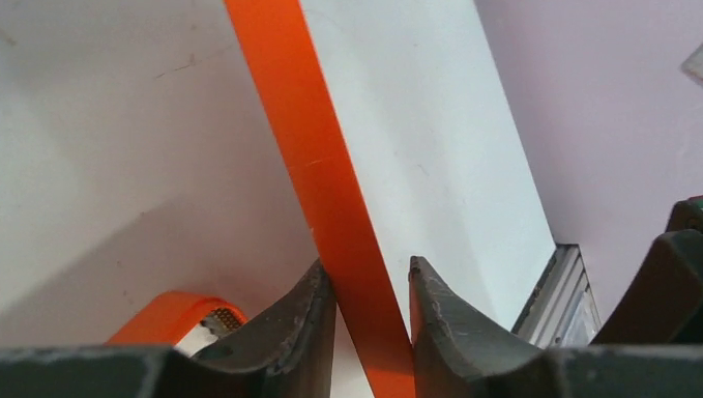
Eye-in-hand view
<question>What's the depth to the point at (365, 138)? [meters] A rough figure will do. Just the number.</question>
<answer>0.37</answer>
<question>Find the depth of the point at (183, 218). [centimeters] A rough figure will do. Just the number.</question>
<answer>26</answer>
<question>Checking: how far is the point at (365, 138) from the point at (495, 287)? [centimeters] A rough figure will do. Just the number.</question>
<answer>24</answer>
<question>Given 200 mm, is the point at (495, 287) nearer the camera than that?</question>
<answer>no</answer>
